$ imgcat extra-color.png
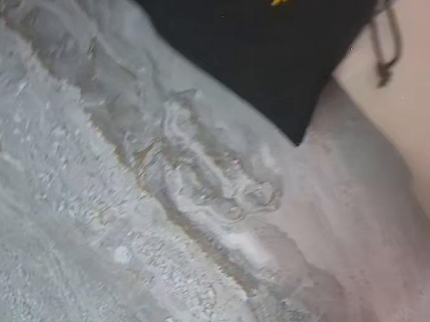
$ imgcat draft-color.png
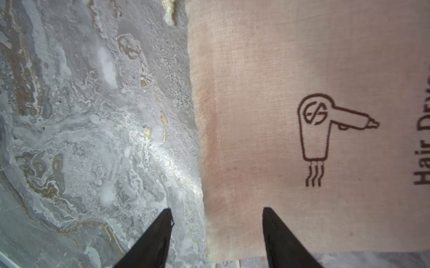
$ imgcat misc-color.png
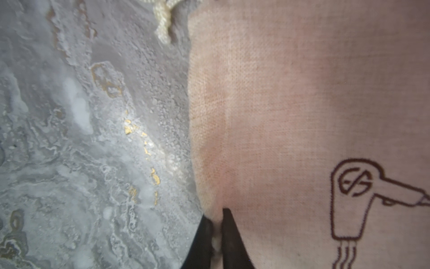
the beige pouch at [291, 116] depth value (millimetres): 89
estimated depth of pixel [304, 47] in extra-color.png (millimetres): 282
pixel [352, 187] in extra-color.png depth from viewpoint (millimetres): 329
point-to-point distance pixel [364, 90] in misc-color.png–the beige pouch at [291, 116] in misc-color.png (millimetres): 41
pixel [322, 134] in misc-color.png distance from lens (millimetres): 90
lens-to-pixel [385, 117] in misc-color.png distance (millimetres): 86
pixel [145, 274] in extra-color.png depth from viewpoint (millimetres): 305
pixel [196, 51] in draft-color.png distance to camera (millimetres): 123
